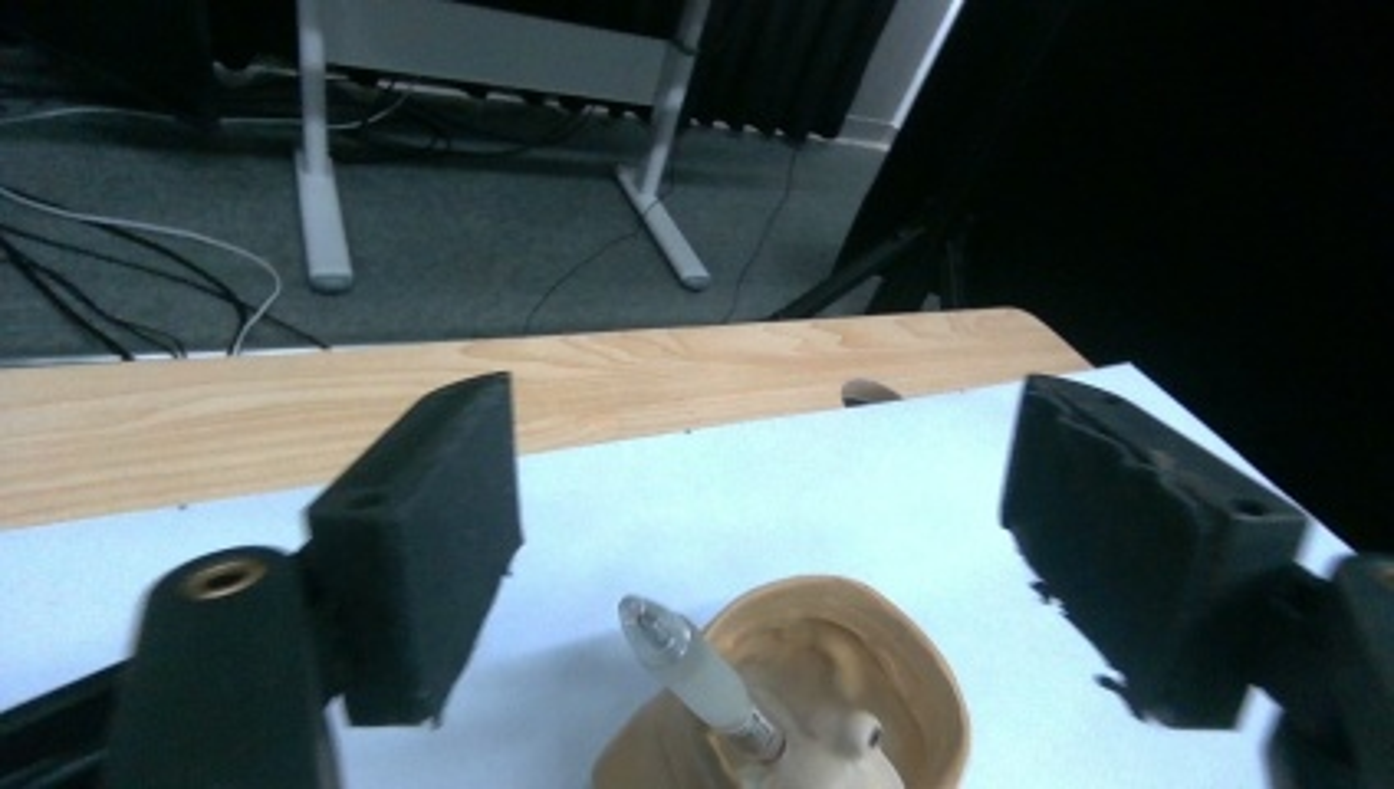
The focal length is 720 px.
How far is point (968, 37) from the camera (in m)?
1.25
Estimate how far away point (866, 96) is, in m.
2.52
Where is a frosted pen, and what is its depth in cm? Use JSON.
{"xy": [675, 652], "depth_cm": 12.2}
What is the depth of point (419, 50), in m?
1.43
